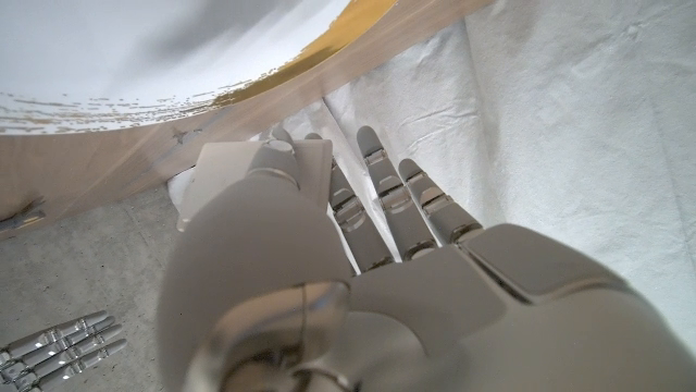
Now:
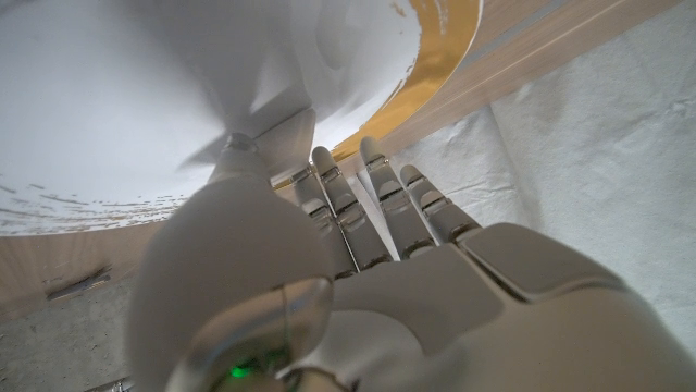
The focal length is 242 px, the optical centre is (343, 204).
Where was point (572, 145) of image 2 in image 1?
[535, 68]
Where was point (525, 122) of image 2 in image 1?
[496, 41]
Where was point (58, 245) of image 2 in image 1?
out of view
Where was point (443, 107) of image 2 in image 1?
[418, 13]
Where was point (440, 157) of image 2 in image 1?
[410, 80]
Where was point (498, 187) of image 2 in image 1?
[463, 113]
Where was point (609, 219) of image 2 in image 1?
[554, 142]
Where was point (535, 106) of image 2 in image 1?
[508, 23]
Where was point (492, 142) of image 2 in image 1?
[462, 63]
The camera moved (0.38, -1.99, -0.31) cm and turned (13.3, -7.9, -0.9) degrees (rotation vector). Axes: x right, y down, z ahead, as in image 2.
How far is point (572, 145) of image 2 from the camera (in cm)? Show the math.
In image 1: (535, 68)
Lens distortion: small, but non-square pixels can throw off triangulation
Depth by eye ~ 36.6 cm
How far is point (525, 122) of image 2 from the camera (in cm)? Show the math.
In image 1: (496, 41)
Lens distortion: small, but non-square pixels can throw off triangulation
Depth by eye ~ 39.0 cm
